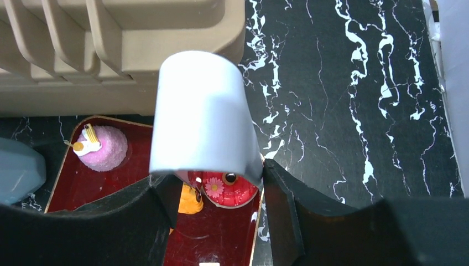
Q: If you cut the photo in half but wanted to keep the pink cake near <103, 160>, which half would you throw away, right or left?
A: Right.
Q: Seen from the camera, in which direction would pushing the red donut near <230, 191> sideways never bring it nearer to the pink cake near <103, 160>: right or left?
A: Right.
